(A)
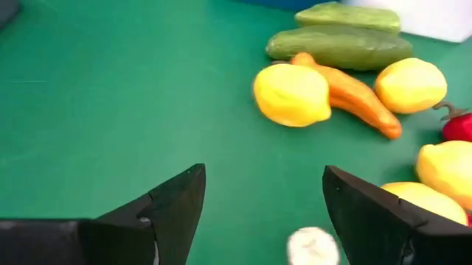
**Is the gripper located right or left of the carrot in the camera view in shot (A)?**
left

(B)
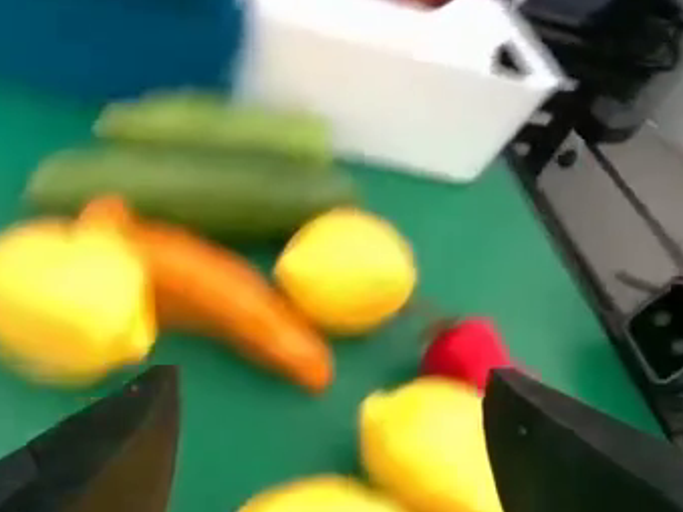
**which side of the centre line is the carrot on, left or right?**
left

